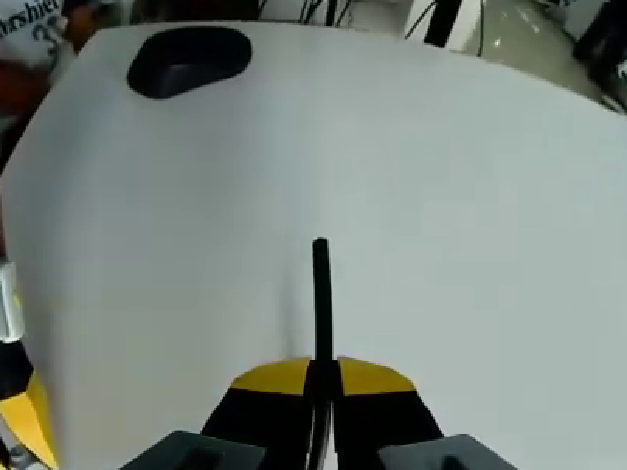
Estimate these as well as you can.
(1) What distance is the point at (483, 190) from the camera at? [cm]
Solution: 20.8
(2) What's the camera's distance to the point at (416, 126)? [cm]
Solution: 22.6
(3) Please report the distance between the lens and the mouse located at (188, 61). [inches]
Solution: 7.6
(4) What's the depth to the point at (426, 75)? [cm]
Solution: 25.8
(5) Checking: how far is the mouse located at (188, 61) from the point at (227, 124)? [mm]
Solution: 56
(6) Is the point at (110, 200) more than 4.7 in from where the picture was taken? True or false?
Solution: True.
